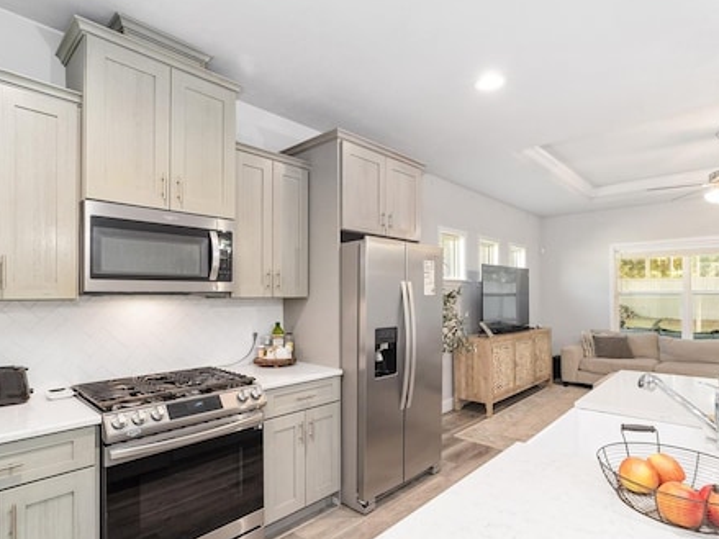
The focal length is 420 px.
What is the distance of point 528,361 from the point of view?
5.57 meters

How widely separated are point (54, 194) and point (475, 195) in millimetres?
4721

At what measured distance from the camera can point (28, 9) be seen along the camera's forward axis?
6.80ft

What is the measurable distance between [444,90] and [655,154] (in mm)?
2966

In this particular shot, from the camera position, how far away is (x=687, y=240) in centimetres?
605

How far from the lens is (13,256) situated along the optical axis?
179cm

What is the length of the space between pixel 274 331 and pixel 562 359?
4.85 m

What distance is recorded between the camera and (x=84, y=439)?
165cm

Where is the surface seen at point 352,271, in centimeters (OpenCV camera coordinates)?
(-4, 2, 273)

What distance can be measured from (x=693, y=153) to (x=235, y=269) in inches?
183

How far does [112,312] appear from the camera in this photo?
91.1 inches

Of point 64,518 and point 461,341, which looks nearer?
point 64,518

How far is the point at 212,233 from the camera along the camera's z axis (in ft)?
7.77

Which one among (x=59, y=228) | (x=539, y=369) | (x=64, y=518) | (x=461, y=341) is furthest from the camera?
(x=539, y=369)

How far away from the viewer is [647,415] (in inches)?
64.3

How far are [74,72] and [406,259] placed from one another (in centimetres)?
213

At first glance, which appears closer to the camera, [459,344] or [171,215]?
[171,215]

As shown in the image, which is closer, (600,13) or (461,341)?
(600,13)

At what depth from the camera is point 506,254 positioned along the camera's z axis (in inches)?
248

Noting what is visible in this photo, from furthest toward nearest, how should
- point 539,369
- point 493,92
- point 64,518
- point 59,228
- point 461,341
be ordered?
point 539,369
point 461,341
point 493,92
point 59,228
point 64,518

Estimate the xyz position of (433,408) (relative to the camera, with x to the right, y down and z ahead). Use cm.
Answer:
(57, 108, 316)

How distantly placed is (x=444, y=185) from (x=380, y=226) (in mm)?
2162

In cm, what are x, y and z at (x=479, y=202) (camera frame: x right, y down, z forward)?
(159, -87, 565)
